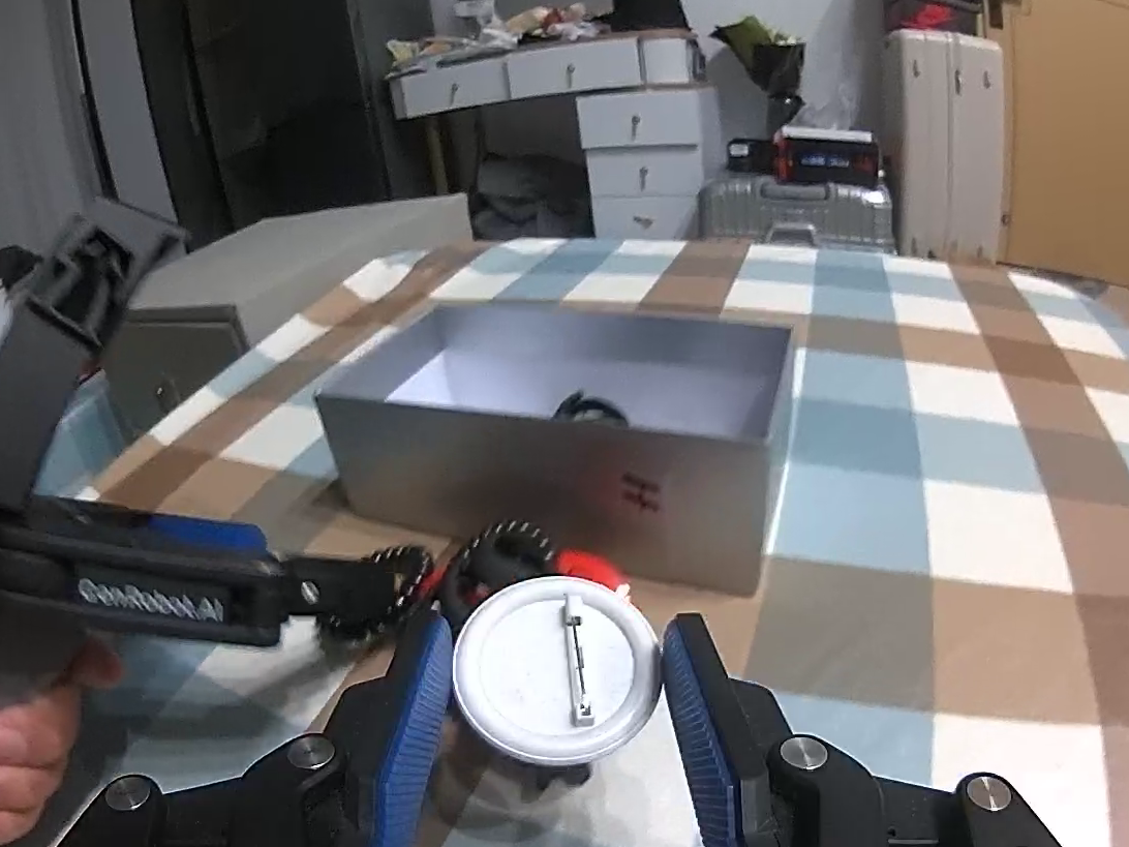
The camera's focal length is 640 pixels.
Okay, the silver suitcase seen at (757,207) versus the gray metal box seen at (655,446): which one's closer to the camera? The gray metal box.
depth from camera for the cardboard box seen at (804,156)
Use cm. 125.9 centimeters.
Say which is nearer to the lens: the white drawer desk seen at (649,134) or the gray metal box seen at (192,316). The gray metal box.
